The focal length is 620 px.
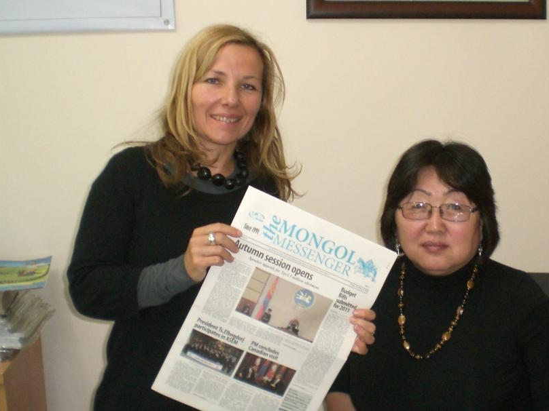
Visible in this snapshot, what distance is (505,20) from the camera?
190 cm

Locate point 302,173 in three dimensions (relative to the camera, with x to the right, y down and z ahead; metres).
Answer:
(0.09, -0.10, 1.96)

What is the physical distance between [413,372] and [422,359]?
1.3 inches

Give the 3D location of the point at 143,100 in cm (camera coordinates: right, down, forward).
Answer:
(-39, -32, 190)

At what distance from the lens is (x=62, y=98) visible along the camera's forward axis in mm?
1894

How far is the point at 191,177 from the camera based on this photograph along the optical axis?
1.30 m

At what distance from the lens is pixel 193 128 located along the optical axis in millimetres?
1305

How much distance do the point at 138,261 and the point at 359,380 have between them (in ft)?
1.74

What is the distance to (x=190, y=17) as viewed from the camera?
1.87 metres

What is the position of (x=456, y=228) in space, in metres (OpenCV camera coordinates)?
(0.37, 0.05, 1.23)

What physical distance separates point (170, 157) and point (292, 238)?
12.3 inches

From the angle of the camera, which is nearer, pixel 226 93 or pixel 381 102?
pixel 226 93

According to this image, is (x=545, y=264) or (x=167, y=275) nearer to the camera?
(x=167, y=275)

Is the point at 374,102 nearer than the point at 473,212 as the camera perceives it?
No

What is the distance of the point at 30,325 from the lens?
66.1 inches

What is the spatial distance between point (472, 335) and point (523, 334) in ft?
0.32

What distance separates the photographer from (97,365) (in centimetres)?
200

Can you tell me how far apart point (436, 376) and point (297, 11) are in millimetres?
1154

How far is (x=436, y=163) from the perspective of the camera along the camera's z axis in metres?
1.26

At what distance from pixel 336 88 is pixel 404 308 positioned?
83 centimetres

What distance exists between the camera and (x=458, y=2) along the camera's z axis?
1863 millimetres
